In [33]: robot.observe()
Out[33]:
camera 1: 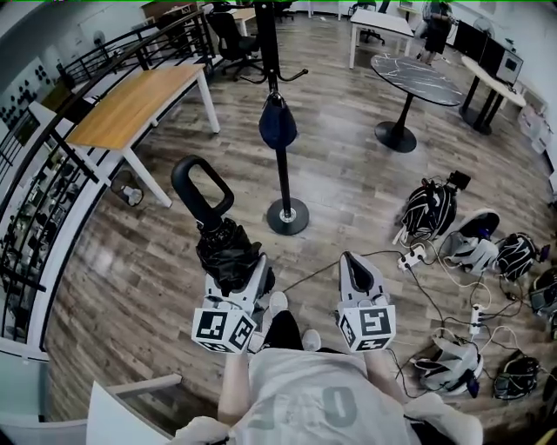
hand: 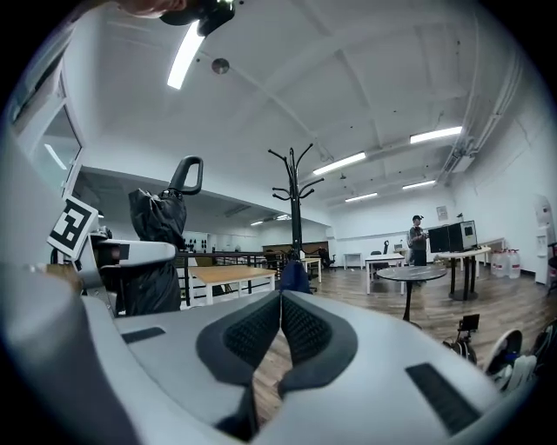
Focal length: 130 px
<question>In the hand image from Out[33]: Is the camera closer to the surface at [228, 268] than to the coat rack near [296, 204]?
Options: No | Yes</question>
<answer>No</answer>
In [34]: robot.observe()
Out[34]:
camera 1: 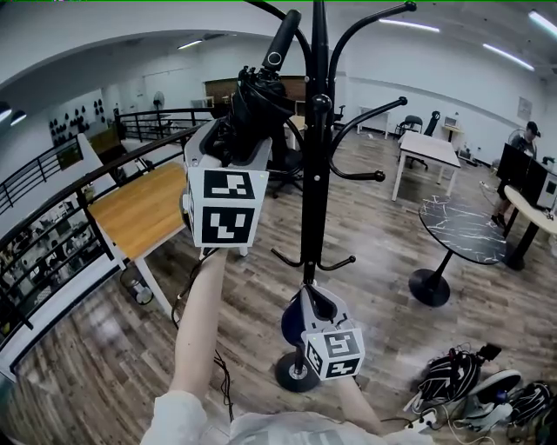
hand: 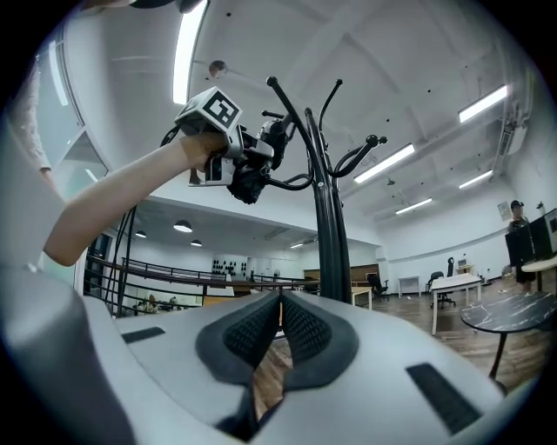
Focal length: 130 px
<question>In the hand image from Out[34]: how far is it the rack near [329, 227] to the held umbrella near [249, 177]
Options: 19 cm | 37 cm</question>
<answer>19 cm</answer>
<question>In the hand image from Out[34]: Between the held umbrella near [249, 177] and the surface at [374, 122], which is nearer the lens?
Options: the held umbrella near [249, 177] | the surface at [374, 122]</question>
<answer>the held umbrella near [249, 177]</answer>
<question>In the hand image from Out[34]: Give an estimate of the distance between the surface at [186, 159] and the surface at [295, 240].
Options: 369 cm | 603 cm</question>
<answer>603 cm</answer>
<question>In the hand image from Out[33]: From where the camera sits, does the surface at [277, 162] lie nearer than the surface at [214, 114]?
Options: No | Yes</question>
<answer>No</answer>
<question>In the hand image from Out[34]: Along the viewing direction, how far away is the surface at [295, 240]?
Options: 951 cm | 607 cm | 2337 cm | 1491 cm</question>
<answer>607 cm</answer>
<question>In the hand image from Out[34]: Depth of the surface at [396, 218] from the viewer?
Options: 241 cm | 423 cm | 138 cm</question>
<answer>423 cm</answer>
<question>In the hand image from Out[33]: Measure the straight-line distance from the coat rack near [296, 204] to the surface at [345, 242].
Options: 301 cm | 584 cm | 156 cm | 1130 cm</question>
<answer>584 cm</answer>
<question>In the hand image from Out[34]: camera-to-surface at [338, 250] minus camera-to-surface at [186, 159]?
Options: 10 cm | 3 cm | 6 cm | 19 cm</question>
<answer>6 cm</answer>
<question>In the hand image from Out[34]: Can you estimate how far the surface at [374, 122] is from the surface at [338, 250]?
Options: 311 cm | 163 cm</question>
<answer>311 cm</answer>
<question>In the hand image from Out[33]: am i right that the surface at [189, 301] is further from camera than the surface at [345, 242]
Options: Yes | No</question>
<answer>No</answer>
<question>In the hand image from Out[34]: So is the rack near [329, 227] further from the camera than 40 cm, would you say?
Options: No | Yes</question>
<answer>No</answer>
